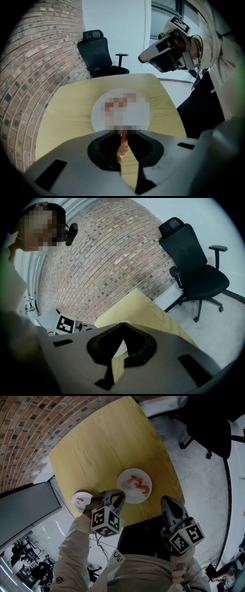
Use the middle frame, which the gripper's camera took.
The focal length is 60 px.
Depth of the spot at column 135, row 269 from the viewer (centimeters)? Digits only.
68.7
Which one's further back, the spot at column 162, row 293 or the spot at column 101, row 263?
spot at column 162, row 293
how far between the spot at column 112, row 276 and the spot at column 101, row 263
Give it in centimeters. Digits only.
22.4
How far is the spot at column 162, row 293 from the spot at column 135, row 269 (centimeters)? Digits only.
54.8
The spot at column 139, row 288 is how far from the camera (centimeters)? Digits only.
76.2
Could you estimate how far the spot at column 159, row 282 is from the camera (centimeters)? Digits only.
73.3
What's the distance to the spot at column 70, row 276 from the camera position (centimeters)? Digits only.
69.4
